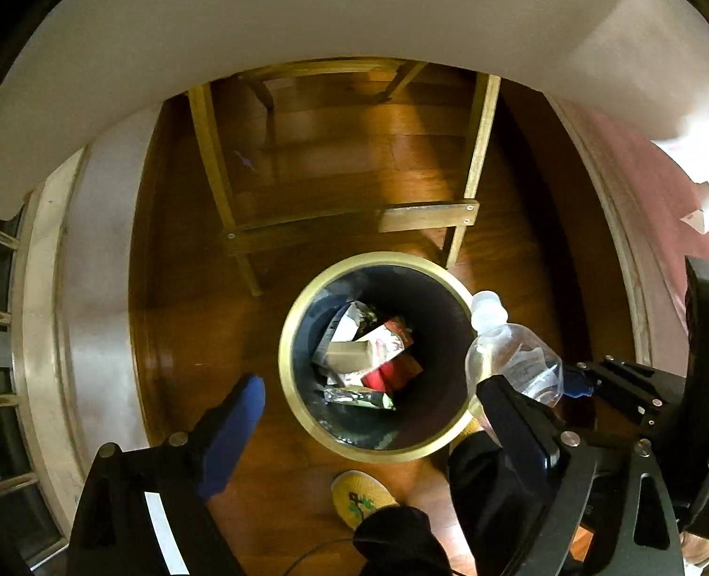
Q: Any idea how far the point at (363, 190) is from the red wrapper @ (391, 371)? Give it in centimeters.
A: 40.7cm
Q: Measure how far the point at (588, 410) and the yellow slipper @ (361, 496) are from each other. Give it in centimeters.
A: 61.6cm
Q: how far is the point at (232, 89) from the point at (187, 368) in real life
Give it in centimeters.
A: 82.0cm
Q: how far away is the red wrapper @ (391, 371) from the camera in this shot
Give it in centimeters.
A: 49.9cm
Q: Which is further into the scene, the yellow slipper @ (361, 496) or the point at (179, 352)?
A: the point at (179, 352)
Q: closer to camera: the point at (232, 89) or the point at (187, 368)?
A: the point at (187, 368)
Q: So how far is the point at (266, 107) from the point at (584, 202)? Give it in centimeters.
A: 84.0cm
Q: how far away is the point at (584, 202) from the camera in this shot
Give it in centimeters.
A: 44.9cm
